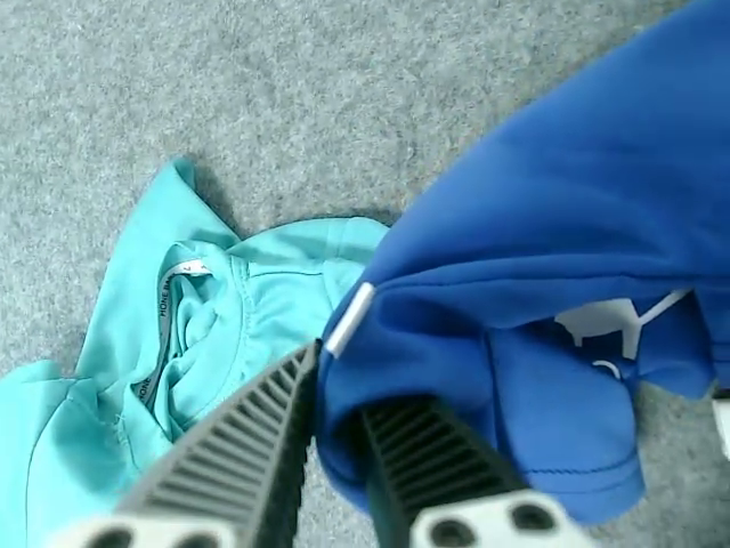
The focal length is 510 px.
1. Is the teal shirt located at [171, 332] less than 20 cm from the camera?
No
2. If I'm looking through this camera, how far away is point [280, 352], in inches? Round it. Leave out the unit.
10
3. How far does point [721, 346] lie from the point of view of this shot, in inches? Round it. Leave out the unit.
7
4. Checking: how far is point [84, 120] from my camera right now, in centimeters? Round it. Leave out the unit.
33
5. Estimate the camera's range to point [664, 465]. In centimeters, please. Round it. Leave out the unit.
20
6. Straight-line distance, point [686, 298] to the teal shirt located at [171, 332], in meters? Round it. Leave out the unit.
0.23
